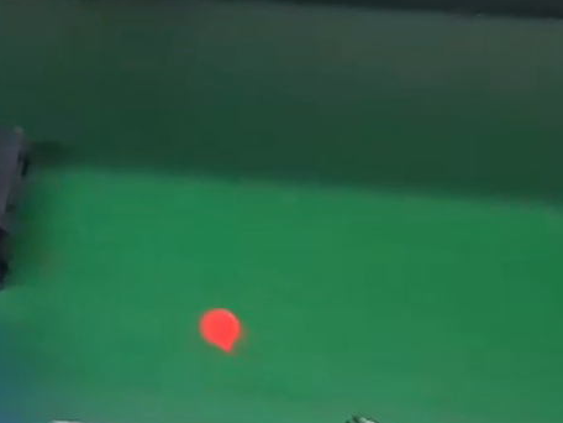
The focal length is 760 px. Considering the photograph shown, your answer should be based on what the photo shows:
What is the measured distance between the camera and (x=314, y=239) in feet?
1.224

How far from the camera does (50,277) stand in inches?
13.28

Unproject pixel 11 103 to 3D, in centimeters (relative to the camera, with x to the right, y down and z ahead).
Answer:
(-15.9, -6.4, 42.8)

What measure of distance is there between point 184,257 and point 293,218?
5.8 centimetres

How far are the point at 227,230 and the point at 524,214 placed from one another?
0.149m

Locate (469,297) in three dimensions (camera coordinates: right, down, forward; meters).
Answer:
(0.084, 0.038, 0.375)

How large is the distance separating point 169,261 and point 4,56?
18.1 centimetres

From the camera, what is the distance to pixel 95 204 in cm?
36.8

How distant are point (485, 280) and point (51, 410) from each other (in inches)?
8.17

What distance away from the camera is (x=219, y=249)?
14.38 inches

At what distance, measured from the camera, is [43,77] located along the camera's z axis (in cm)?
44.4

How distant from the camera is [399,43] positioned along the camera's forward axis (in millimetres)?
565

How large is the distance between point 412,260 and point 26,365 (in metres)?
0.184

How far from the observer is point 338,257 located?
368mm

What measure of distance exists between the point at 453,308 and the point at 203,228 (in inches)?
4.75

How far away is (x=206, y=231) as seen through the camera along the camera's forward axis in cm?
37.1

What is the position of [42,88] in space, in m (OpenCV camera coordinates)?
(-0.145, -0.074, 0.442)

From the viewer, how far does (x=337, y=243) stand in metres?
0.374
